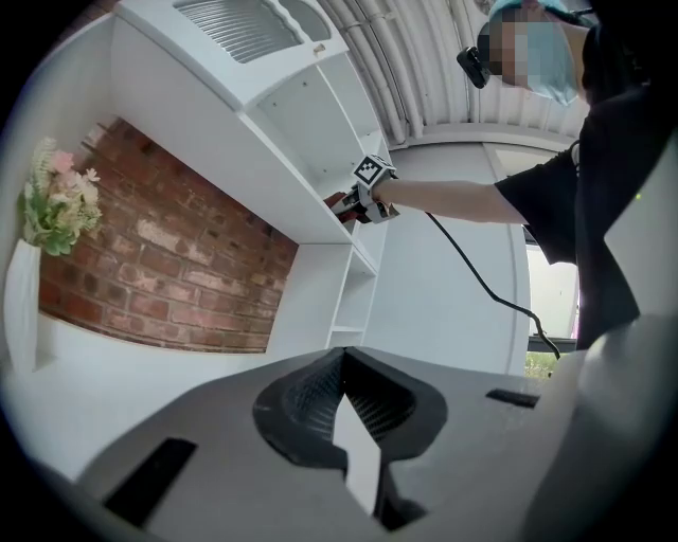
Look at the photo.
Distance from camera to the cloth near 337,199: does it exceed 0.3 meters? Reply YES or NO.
YES
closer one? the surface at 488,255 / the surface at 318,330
the surface at 318,330
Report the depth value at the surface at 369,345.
0.974 meters
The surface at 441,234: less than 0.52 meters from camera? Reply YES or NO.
NO
